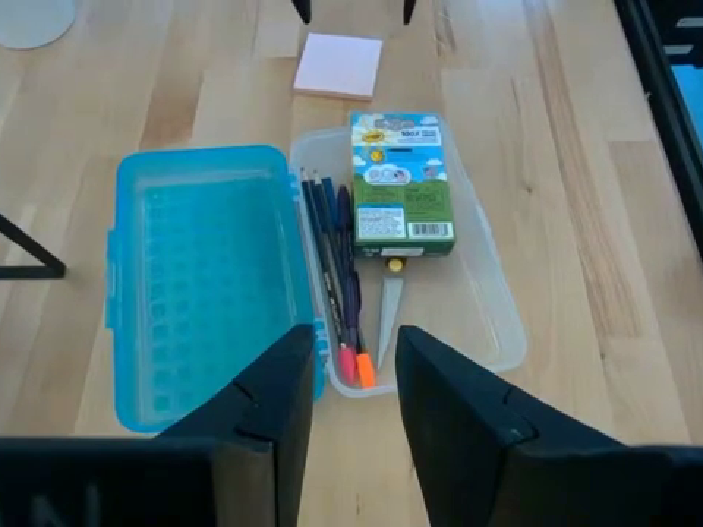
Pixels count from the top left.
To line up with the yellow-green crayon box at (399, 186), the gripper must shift right.
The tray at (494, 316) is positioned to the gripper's right.
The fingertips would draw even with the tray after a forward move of 22 cm.
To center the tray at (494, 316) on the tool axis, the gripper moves 12 cm to the right and 10 cm down.
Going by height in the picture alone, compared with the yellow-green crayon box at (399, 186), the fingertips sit lower.
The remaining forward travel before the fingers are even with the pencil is 24 cm.
